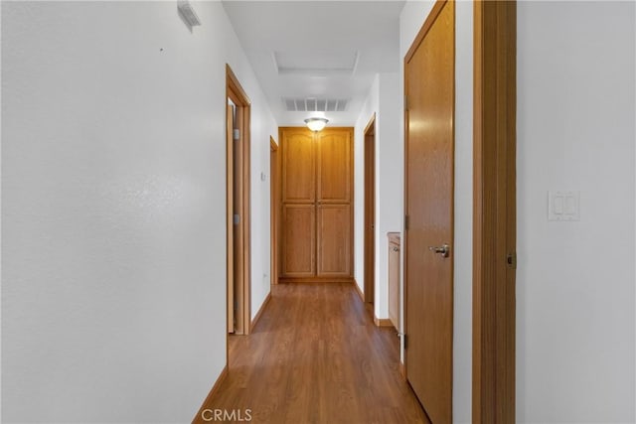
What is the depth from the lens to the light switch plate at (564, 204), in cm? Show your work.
Opposite edges: (547, 206), (579, 206)
Physical size across the view ≈ 11.2 cm
Size in the image = 579 - 547 = 32 px
Focal length ≈ 370 px
Depth = focal length × physical size / size in the image = 370 × 11.2 / 32 = 129.5 cm
